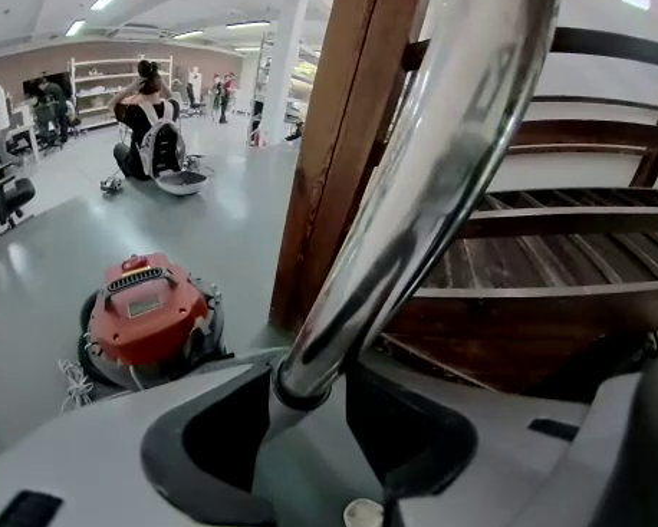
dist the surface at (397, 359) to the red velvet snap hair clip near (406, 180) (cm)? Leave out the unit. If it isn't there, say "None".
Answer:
None
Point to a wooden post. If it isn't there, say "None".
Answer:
(348, 102)
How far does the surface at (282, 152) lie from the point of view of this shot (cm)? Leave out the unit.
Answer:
284.2
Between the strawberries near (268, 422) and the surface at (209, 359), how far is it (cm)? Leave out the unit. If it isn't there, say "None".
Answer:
None
